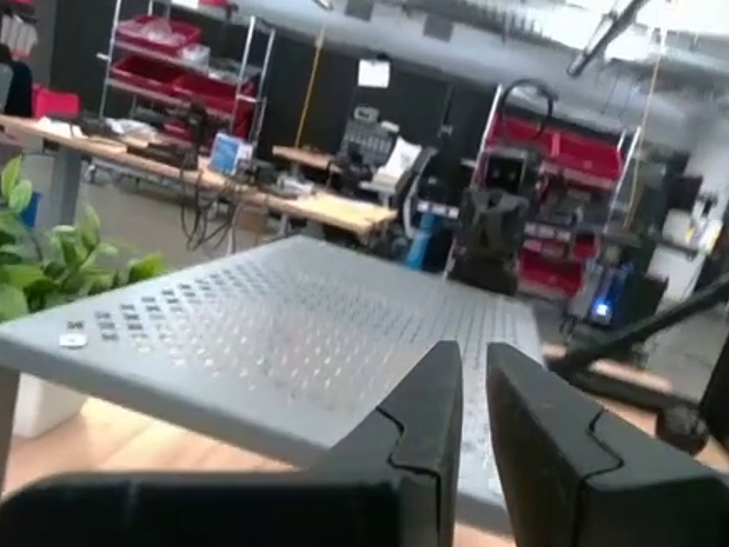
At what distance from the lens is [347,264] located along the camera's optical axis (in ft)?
1.484

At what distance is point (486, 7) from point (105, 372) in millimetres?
5044

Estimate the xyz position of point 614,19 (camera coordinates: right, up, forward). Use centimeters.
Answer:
(203.6, 207.4, 417.7)

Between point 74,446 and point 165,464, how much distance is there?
0.061 m

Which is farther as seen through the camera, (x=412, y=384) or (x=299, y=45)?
(x=299, y=45)

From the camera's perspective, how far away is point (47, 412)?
0.394 m

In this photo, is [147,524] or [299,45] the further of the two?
[299,45]

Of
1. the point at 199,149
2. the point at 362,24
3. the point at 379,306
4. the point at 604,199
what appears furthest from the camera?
the point at 362,24

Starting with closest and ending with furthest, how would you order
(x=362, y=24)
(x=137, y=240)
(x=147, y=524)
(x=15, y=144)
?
(x=147, y=524) < (x=15, y=144) < (x=137, y=240) < (x=362, y=24)

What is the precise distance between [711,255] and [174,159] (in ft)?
11.798

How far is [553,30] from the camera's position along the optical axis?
14.635 feet

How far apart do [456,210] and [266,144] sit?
4.661 m

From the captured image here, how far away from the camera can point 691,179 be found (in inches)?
144.89

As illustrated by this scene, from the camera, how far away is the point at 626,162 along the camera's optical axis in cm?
426.1

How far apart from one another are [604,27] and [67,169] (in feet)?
13.435

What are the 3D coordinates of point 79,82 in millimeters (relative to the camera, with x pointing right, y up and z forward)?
(-2467, 1668, 5007)

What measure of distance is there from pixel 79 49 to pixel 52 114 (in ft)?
9.745

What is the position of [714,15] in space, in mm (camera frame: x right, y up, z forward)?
(2641, 1952, 3778)

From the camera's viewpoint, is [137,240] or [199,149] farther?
[137,240]

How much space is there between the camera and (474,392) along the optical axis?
265mm

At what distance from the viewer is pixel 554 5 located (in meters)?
4.420

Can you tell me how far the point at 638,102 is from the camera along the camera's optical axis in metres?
4.367

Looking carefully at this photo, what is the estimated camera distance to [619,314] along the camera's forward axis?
152.44 inches
